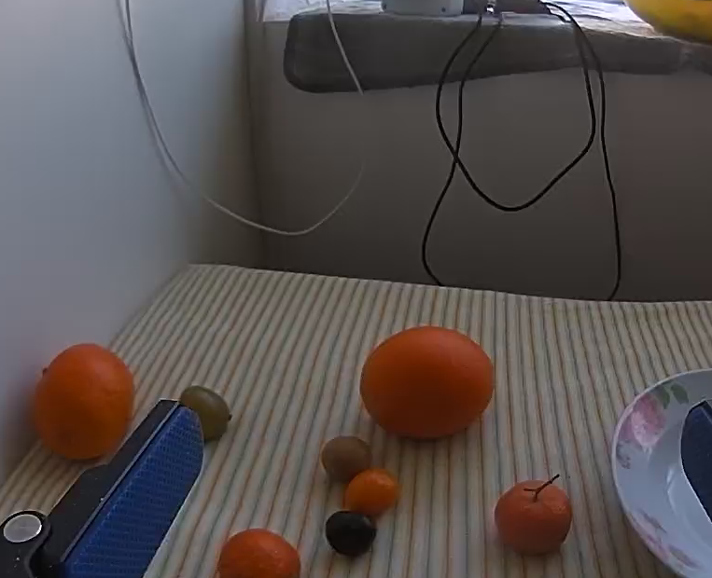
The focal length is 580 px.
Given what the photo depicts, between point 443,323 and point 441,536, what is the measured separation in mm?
181

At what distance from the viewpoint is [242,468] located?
1.025ft

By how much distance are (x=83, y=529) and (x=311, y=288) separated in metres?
0.393

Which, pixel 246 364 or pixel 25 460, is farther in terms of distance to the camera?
pixel 246 364

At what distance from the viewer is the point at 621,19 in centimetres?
58.7

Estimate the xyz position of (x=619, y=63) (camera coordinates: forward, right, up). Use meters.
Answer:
(0.496, 0.258, 0.224)

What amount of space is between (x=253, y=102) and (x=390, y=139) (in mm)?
162

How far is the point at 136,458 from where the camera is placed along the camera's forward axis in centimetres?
9.1

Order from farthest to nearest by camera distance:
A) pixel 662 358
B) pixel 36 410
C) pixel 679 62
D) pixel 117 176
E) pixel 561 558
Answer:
pixel 679 62 → pixel 117 176 → pixel 662 358 → pixel 36 410 → pixel 561 558

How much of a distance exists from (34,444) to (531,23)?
22.24 inches

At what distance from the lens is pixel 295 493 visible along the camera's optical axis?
29.6 cm

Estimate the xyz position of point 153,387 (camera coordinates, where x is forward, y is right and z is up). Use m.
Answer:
(0.370, -0.138, -0.068)

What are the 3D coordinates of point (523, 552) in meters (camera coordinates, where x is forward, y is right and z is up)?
(0.247, 0.075, -0.128)

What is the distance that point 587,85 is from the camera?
19.52 inches

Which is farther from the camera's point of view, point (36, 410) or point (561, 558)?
point (36, 410)

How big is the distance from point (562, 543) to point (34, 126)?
37.8cm

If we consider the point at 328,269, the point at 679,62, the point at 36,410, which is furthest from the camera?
the point at 328,269

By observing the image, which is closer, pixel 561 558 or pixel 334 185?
pixel 561 558

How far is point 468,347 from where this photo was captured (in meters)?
0.317

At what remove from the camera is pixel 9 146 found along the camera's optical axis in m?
0.287

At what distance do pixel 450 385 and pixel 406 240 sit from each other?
35.3 cm

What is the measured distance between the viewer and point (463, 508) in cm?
28.2

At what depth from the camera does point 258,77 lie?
595mm
